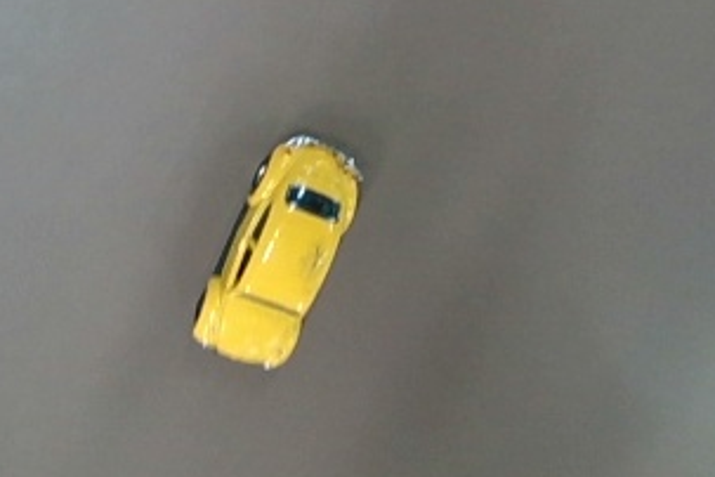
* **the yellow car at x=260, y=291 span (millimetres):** 104
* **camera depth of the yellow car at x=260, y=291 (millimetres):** 399
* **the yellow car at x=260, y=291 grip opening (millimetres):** 44
